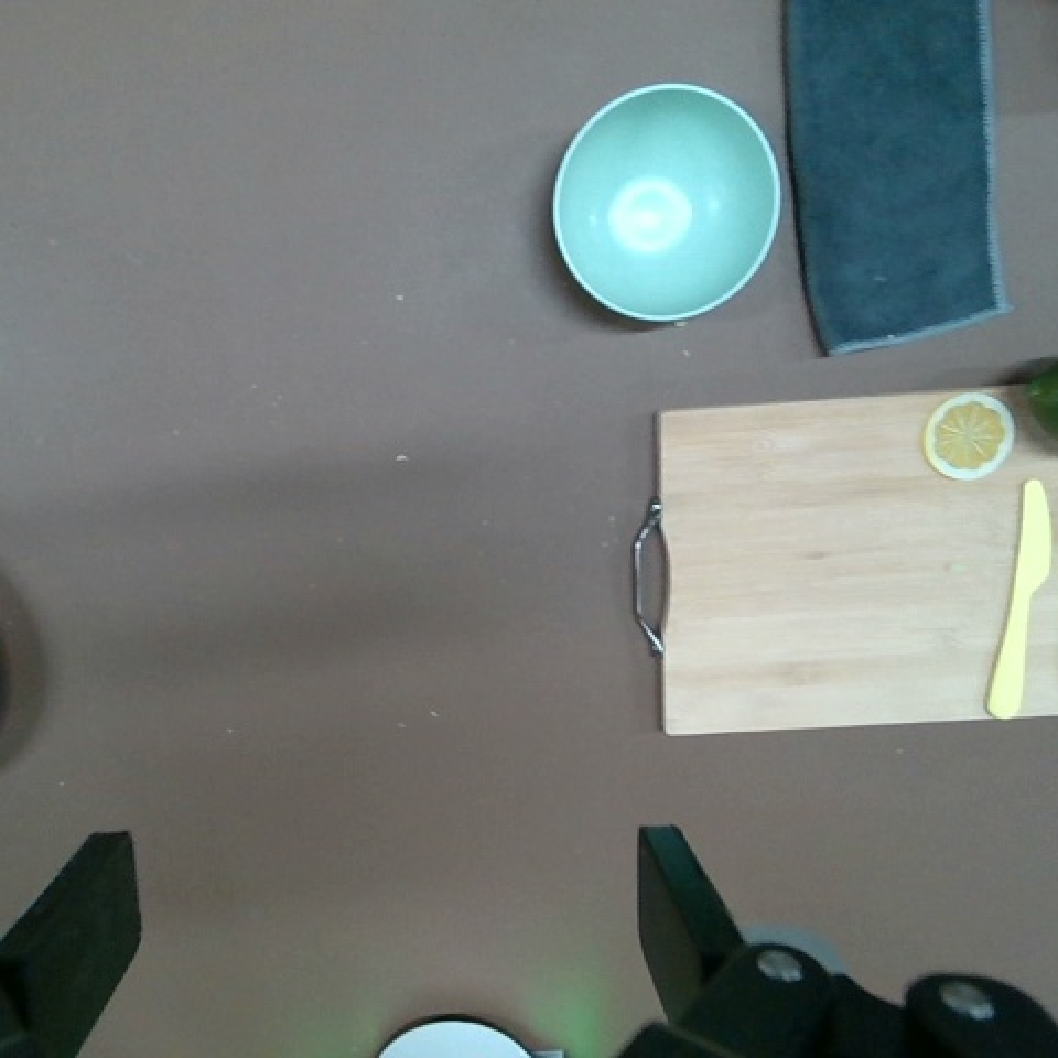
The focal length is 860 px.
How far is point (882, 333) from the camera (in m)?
0.561
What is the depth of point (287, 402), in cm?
59.1
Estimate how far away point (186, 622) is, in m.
0.631
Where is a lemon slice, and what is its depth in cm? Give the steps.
Location: (966, 439)
Opposite edges: (936, 469), (1002, 404)
Apparent size = √((1002 − 936)² + (469 − 404)²) = 93 px
True size ≈ 5.8 cm
Depth = focal length × true size ÷ apparent size = 860 × 5.8 ÷ 93 = 53.6 cm
